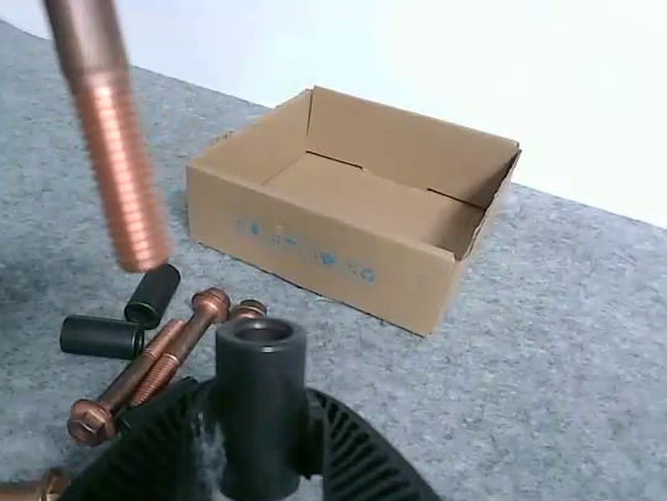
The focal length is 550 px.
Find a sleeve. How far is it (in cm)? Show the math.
Position in the image: (262, 359)
Opposite edges: (216, 412), (308, 408)
Size in pixels = sqrt((308 - 216)^2 + (412 - 408)^2) = 92 px
Physical size ≈ 1.9 cm
Depth = focal length * physical size / size in pixels = 550 * 1.9 / 92 = 11.4 cm
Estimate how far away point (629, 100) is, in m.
0.37
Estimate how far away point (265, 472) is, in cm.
11.1
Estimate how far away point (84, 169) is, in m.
0.38
